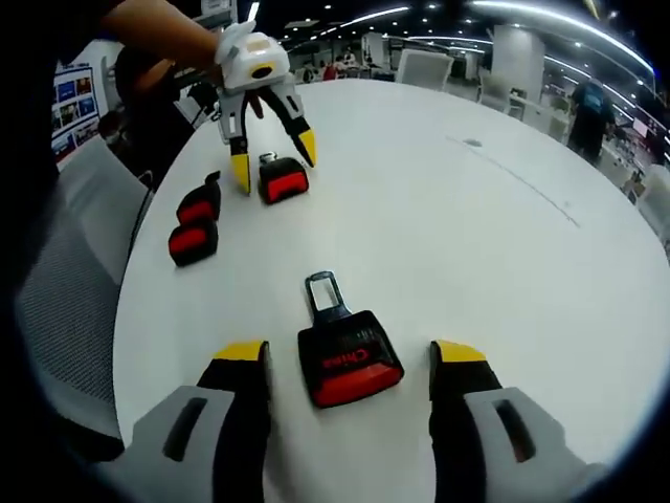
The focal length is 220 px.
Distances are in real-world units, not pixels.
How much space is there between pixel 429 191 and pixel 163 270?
341 mm

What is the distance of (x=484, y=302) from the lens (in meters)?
0.14

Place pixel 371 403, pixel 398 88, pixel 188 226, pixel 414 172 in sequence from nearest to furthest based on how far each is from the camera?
1. pixel 371 403
2. pixel 188 226
3. pixel 414 172
4. pixel 398 88

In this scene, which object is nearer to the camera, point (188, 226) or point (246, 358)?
point (246, 358)

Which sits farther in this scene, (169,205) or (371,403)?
(169,205)

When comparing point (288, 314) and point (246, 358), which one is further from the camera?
point (288, 314)

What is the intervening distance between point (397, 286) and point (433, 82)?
1.71 m

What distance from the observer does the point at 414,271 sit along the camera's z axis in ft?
0.56

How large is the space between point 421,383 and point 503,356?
0.06 metres

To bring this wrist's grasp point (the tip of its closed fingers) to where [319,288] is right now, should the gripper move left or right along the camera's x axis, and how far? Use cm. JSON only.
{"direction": "left", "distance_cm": 2.2}

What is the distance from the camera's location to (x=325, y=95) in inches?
32.32

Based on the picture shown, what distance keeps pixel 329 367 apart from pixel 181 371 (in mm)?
138

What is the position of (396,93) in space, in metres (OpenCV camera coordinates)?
(0.223, -0.642, 0.745)

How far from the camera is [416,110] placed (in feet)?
1.71

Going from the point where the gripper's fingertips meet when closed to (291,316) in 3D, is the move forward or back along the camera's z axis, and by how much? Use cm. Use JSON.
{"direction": "forward", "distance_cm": 3.3}

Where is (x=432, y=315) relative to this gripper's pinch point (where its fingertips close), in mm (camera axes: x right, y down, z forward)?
(61, -12, 19)

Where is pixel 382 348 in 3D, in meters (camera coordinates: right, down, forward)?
(0.021, 0.052, 0.105)

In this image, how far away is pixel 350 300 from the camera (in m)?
0.16

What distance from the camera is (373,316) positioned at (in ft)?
0.39

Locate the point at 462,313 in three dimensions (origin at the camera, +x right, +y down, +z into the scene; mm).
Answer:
(88, 49, 141)

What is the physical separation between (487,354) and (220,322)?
20.8 centimetres

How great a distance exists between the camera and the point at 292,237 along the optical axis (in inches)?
8.50

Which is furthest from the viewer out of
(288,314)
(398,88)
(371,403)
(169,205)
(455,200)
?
(398,88)

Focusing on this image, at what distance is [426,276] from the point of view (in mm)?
168

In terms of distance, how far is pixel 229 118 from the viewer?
0.21 metres

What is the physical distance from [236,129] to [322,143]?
0.649 feet

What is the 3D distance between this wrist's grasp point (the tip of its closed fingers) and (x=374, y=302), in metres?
0.04
